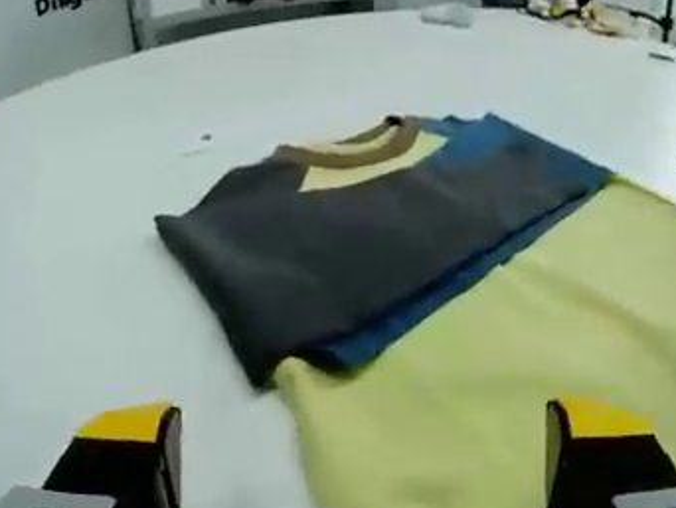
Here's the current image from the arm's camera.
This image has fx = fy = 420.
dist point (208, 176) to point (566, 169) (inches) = 11.8
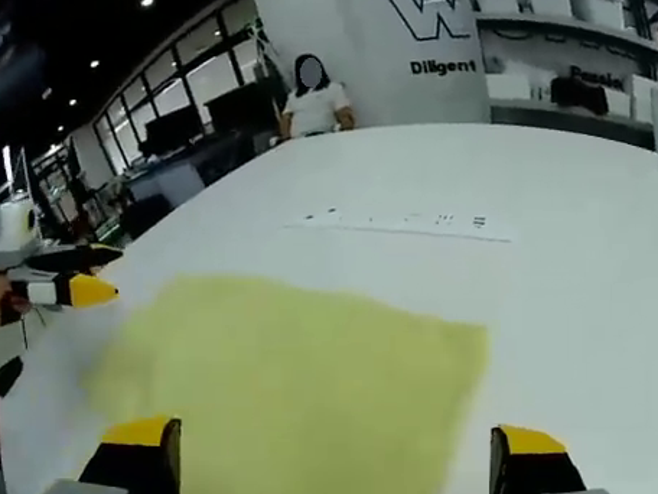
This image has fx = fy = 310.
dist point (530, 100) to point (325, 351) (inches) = 73.0
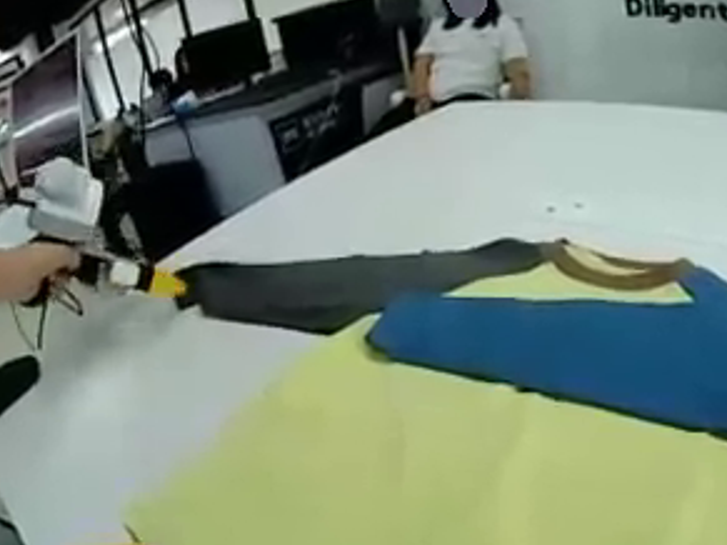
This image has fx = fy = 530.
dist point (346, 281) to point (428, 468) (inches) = 10.3
